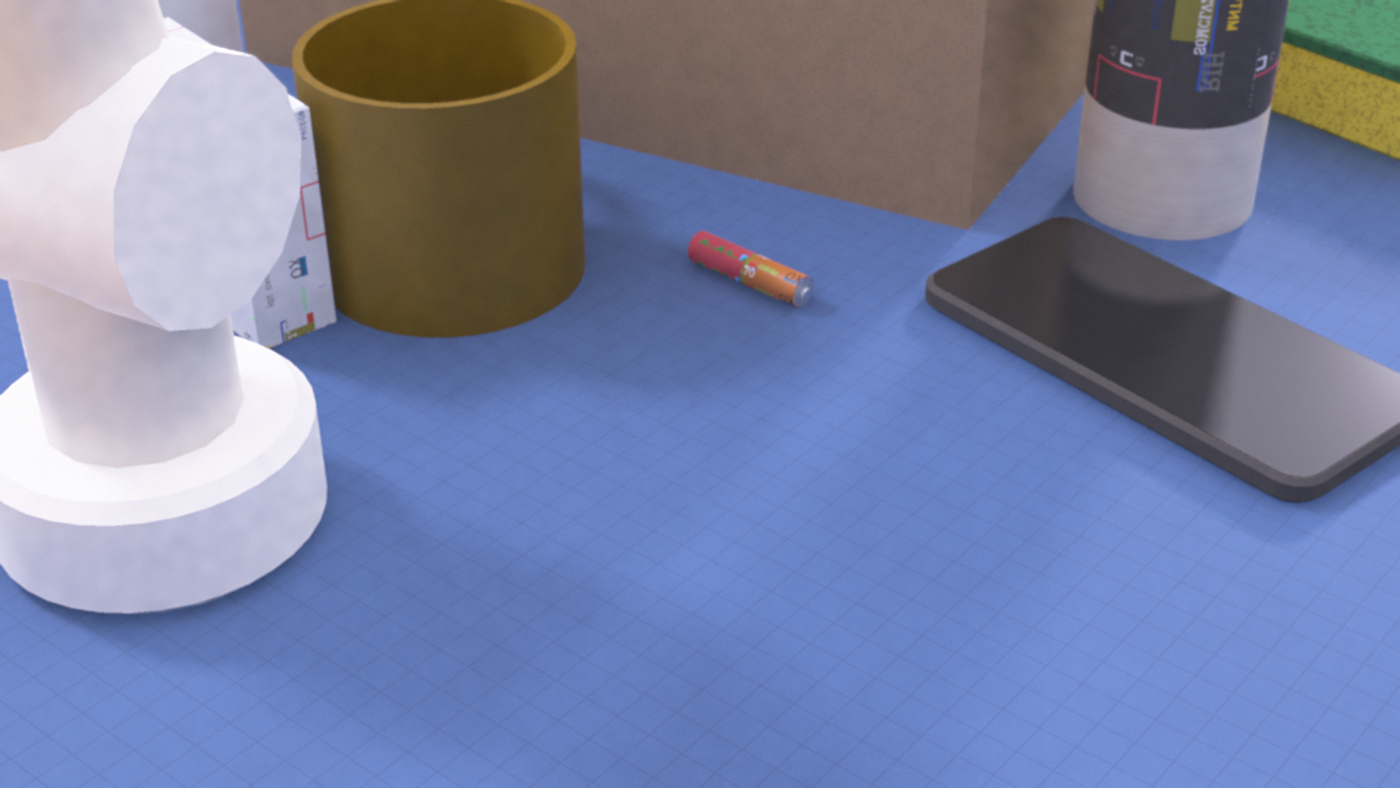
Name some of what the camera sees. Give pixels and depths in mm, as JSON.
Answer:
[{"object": "mug", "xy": [447, 173], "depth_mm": 557}, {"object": "phone", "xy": [1179, 355], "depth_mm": 562}]

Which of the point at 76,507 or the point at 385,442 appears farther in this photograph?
the point at 385,442

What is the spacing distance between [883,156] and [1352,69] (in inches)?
6.94

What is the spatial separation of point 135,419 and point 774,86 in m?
0.27

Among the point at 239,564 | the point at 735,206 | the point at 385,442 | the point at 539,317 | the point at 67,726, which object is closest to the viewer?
the point at 67,726

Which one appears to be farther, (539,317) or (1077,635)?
(539,317)

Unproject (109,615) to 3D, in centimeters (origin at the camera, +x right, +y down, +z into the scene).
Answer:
(-14.6, 5.5, 48.1)

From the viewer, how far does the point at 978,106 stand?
61.6 centimetres

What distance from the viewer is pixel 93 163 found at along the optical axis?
41.4 centimetres

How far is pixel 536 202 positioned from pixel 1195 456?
204 mm

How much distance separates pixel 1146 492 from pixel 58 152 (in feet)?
0.95

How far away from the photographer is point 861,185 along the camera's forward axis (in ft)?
2.14

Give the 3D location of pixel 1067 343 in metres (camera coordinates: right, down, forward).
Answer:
(0.108, -0.015, 0.568)

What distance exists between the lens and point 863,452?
53.7 cm

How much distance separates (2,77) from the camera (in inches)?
16.10

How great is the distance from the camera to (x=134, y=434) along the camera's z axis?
0.47m

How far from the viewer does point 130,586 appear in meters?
0.47

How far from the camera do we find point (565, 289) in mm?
603
